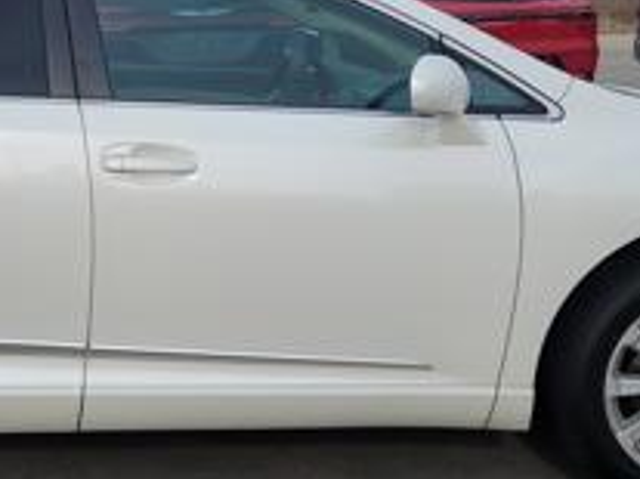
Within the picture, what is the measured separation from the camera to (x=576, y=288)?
4246 mm

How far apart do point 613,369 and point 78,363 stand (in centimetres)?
143

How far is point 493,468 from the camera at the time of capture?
4.74 m

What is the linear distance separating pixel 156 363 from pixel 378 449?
3.55 ft

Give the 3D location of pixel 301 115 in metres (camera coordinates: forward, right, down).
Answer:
(4.10, -0.05, -0.33)

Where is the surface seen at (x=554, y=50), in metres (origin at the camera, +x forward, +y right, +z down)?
(11.82, 1.72, -1.40)

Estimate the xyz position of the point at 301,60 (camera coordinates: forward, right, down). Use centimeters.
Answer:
(425, -5, -49)

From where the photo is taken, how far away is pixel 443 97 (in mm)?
3971

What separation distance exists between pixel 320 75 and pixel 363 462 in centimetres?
125

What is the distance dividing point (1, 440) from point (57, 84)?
4.58 ft

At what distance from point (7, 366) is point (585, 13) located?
28.6ft

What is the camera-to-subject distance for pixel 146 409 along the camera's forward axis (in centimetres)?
405

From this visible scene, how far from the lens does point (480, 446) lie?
16.2 feet

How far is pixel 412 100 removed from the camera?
158 inches

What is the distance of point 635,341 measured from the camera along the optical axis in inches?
168

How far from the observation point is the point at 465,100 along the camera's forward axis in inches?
159

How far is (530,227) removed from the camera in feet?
13.6

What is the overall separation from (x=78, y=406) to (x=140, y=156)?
69cm
